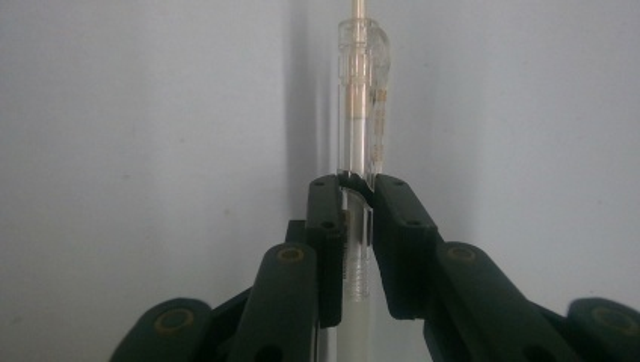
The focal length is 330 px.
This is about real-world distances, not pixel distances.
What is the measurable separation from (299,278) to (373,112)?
0.172ft

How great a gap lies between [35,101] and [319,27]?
98 mm

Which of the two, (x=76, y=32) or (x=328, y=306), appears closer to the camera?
(x=328, y=306)

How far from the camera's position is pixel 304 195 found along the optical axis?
12.9 centimetres

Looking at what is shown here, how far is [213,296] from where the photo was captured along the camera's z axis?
127mm

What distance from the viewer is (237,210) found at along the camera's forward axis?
0.124m

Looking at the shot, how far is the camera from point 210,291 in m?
0.126

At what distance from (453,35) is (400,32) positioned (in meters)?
0.024

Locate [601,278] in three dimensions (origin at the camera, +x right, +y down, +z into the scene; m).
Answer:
(0.149, 0.052, 0.173)

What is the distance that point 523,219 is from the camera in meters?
0.156

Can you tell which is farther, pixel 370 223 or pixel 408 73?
pixel 408 73

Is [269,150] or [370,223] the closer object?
[370,223]

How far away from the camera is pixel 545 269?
163 millimetres

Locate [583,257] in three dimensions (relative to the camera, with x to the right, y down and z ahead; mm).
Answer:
(136, 39, 168)

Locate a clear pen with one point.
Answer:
(360, 98)

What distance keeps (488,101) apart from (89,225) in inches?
6.45

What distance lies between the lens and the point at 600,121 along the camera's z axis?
6.22 inches

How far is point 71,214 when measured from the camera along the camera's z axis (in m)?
0.111
